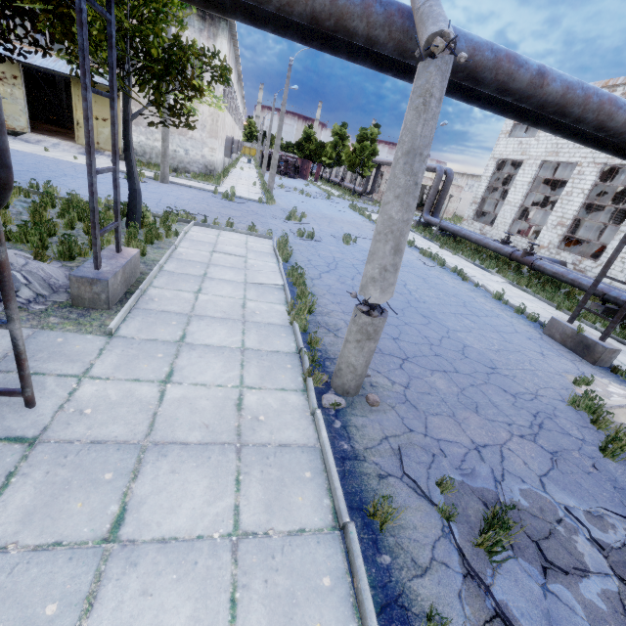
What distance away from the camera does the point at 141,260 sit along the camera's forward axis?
7.73 meters

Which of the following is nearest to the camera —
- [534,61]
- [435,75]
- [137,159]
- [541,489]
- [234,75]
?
[435,75]

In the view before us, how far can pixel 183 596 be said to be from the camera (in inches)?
93.4

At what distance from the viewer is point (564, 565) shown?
126 inches

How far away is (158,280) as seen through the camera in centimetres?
700

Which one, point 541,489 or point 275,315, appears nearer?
point 541,489

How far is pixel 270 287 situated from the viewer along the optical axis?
8148mm

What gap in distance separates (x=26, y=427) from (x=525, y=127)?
35.1 m

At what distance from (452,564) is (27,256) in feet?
25.8

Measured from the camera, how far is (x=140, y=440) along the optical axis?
11.3 ft

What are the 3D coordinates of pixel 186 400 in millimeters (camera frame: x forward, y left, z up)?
(4086, 1654, -1143)

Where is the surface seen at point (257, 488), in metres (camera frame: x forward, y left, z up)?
(3.26, 0.57, -1.83)

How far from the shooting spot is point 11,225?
7789mm

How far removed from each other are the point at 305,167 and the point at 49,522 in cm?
5805

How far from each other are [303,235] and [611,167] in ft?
64.3

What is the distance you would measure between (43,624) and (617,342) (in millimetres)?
15358

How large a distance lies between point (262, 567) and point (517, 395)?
5708 mm

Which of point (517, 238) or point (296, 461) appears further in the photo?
point (517, 238)

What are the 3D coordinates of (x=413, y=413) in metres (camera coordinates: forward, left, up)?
(4.93, -1.58, -1.58)

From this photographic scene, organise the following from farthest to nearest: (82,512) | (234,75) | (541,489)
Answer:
(234,75) > (541,489) > (82,512)

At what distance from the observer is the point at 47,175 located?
13336 millimetres

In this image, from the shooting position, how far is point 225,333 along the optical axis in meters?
5.72

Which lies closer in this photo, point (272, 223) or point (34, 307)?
point (34, 307)
